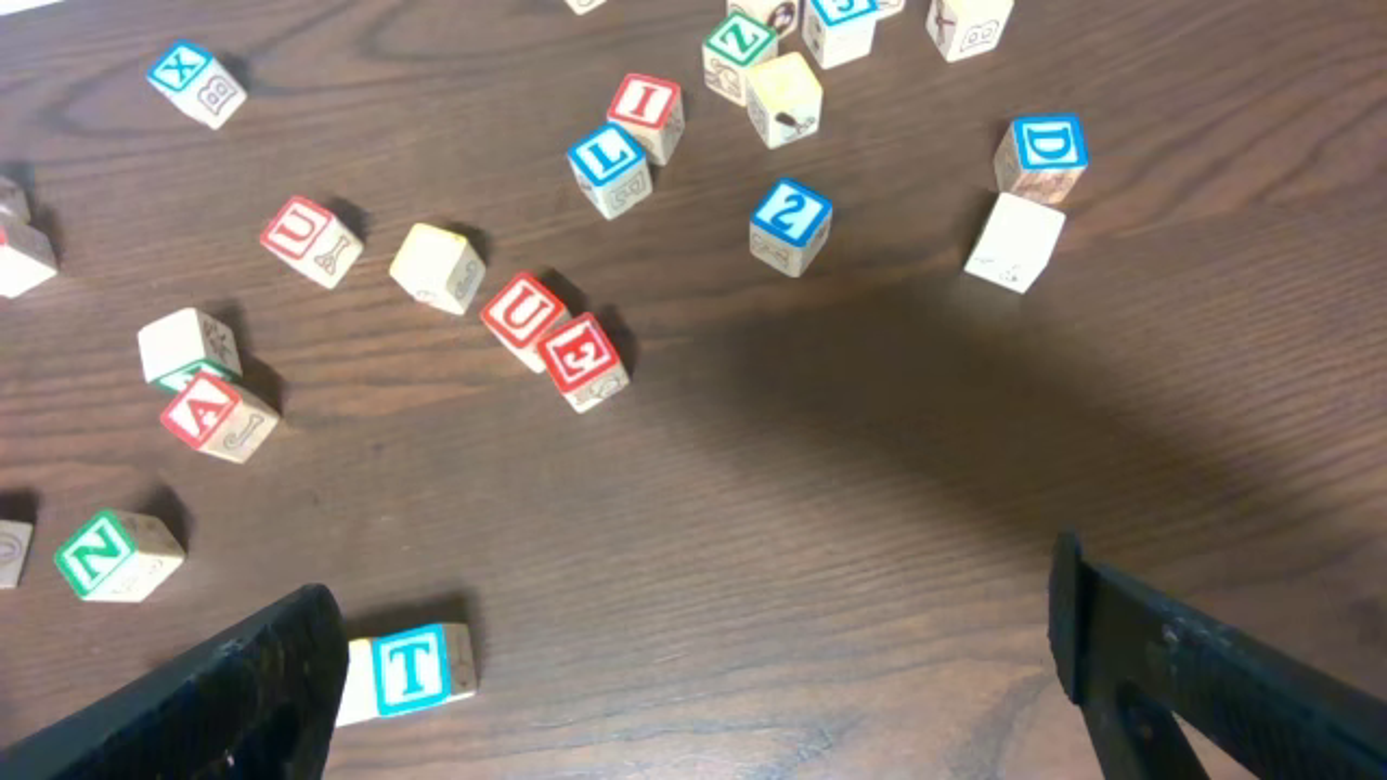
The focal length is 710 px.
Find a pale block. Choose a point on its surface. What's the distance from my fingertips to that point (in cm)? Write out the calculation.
Where the fingertips would meet: at (685, 645), depth: about 9.5 cm
Pale block: at (118, 560), depth: about 30.4 cm
Forward = object depth - fingertip depth = 30.4 - 9.5 = 20.9 cm
Right of the fingertips: about -24.8 cm
Down from the fingertips: about 4.1 cm
Total distance = sqrt(forward^2 + right^2 + down^2) = sqrt(20.9^2 + (-24.8)^2 + 4.1^2) = 32.7 cm
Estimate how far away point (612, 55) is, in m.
0.412
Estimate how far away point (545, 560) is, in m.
0.319
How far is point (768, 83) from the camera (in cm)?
35.8
